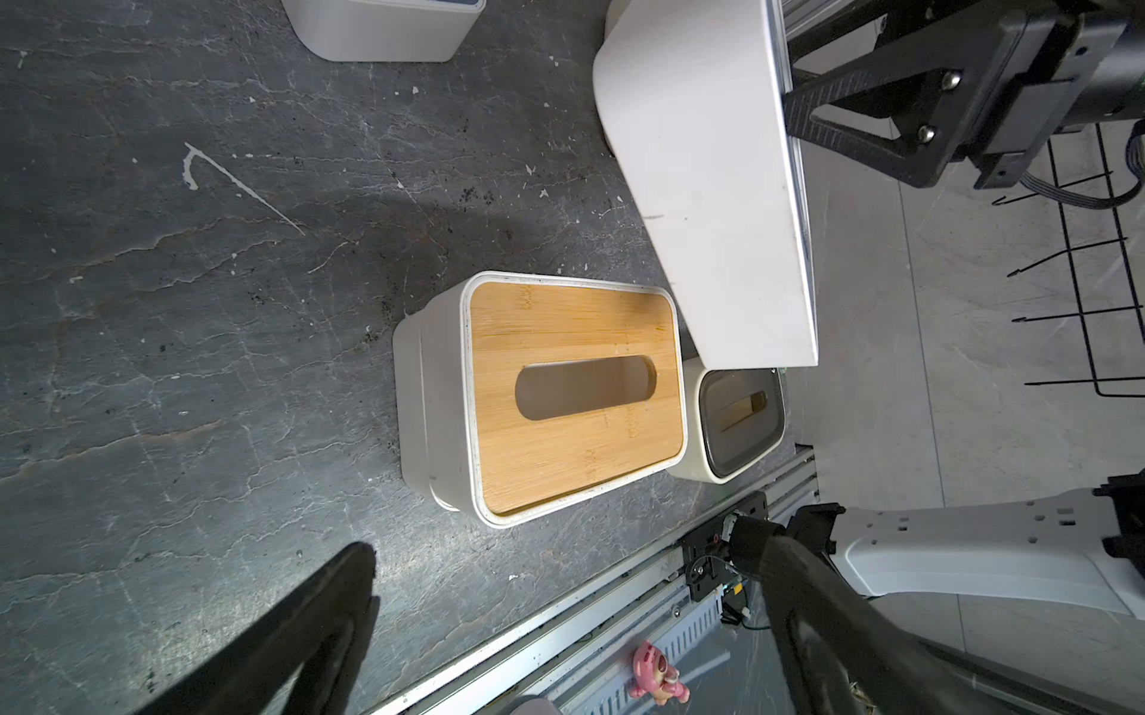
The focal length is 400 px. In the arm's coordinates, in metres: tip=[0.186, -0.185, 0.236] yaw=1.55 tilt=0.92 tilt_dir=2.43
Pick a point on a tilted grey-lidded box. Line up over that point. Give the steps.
Tilted grey-lidded box: pixel (701, 186)
Going straight down, the gripper lands at: (353, 478)
Gap right in the picture: about 0.073 m
Gap up in the picture: about 0.124 m
Picture right, in the arm's axes = (cos(yaw), sin(yaw)) = (cos(1.55), sin(1.55)) = (0.021, 1.000)
Picture up, in the arm's axes = (-sin(yaw), cos(yaw)) = (-1.000, 0.021)
Move = gap right * picture right + gap up * picture up = 0.073 * (0.021, 1.000) + 0.124 * (-1.000, 0.021) = (-0.122, 0.076) m
Target = tip + move = (0.186, -0.185) + (-0.122, 0.076) = (0.064, -0.109) m
Distance to move = sqrt((-0.122)^2 + 0.076^2) = 0.144 m
Lined up before moving (within 0.02 m)? 0.144 >= 0.02, so no
